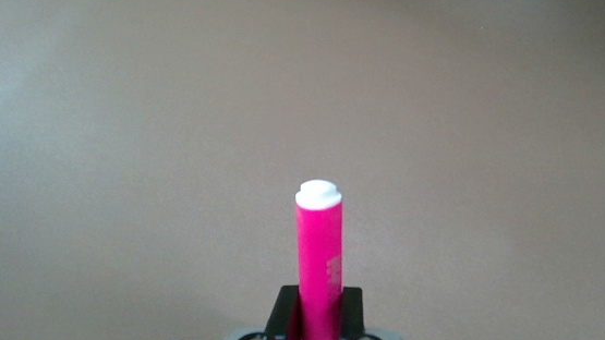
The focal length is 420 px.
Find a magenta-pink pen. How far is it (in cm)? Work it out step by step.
Location: (318, 199)
Edge pixels: (301, 300), (340, 300)
Size in the image = 340 - 301 = 39 px
Physical size: about 1.3 cm
Distance = focal length * physical size / size in the image = 420 * 1.3 / 39 = 14.0 cm
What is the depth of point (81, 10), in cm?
42.8
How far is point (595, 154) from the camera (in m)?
0.312
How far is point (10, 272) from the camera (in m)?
0.312
